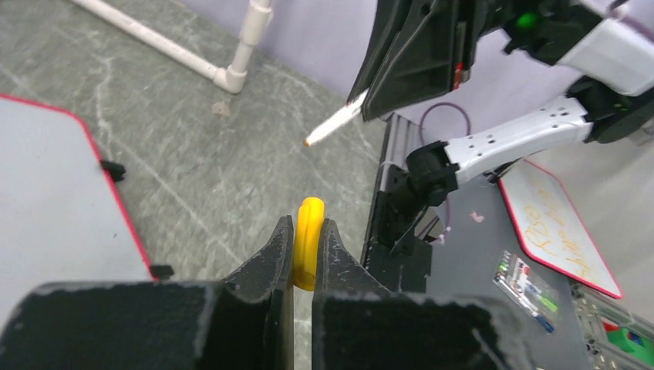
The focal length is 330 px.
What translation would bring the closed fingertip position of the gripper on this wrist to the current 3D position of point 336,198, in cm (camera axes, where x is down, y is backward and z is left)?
(0.3, -43.9, -2.5)

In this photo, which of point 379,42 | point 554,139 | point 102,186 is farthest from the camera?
point 554,139

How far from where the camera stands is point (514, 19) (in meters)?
0.309

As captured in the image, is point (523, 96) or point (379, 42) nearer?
point (379, 42)

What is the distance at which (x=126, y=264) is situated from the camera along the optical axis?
0.349 m

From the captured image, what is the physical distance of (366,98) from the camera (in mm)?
225

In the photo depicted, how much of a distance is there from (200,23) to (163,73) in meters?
0.195

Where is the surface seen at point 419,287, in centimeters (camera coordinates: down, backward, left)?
(16.5, -54.7, -15.3)

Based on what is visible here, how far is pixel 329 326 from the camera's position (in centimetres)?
3.2

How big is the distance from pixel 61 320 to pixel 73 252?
357 mm

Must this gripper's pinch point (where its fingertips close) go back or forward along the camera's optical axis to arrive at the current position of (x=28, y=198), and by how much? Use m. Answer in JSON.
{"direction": "forward", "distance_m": 0.160}

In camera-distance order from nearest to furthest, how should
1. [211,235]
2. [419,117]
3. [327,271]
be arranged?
1. [327,271]
2. [211,235]
3. [419,117]

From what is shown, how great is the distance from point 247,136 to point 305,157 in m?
0.109

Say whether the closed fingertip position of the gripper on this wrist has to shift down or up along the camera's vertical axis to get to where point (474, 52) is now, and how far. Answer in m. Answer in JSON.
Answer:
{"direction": "up", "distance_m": 0.121}

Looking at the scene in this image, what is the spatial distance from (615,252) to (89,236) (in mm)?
1604

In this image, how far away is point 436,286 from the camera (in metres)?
0.569

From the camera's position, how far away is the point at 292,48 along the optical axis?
0.769 meters

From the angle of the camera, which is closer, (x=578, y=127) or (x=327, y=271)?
(x=327, y=271)

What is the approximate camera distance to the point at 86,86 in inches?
19.52

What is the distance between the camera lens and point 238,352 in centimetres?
4.3

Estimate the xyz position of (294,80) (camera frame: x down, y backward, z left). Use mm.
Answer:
(-234, -731, 70)

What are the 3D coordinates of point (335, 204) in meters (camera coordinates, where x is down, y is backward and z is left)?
(0.030, -0.579, -0.016)

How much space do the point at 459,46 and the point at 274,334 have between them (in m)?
0.254

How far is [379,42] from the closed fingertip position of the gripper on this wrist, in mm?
153

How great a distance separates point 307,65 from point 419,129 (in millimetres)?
316

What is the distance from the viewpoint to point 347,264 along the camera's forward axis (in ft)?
0.304

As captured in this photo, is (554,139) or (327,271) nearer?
(327,271)
